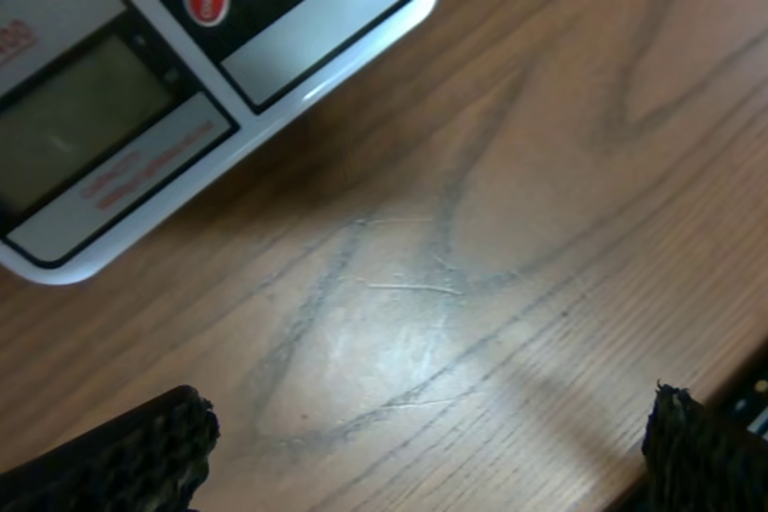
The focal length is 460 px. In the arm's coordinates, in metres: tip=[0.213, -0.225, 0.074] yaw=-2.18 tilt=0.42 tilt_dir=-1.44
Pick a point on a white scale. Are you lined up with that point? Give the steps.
White scale: at (137, 90)
Spot straight below the gripper: (362, 307)
Gap right in the picture ≈ -0.064 m
Gap up in the picture ≈ 0.071 m
Picture right, in the arm's axes = (cos(yaw), sin(yaw)) = (cos(-2.18), sin(-2.18)) = (-0.572, -0.820)
Picture up, in the arm's axes = (-sin(yaw), cos(yaw)) = (0.820, -0.572)
Move = gap right * picture right + gap up * picture up = -0.064 * (-0.572, -0.820) + 0.071 * (0.820, -0.572) = (0.095, 0.012) m
Goal = tip + move = (0.213, -0.225) + (0.095, 0.012) = (0.308, -0.213) m
Length of the move = sqrt(0.095^2 + 0.012^2) = 0.096 m
Lined up (within 0.02 m)? 0.096 >= 0.02, so no
